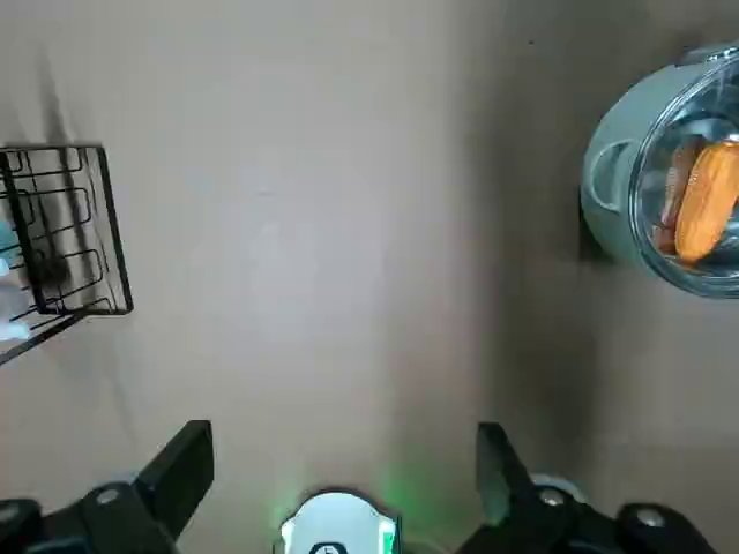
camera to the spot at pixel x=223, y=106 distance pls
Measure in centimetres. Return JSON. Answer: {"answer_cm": 54.9}
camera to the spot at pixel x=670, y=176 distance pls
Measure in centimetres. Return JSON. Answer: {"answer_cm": 51.6}
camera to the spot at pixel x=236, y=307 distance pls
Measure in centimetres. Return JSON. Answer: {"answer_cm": 63.0}
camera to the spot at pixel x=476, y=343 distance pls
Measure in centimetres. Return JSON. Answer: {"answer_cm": 63.3}
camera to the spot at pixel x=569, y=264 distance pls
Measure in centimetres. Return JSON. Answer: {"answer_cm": 59.5}
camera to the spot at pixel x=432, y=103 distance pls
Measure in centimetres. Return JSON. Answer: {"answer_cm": 54.0}
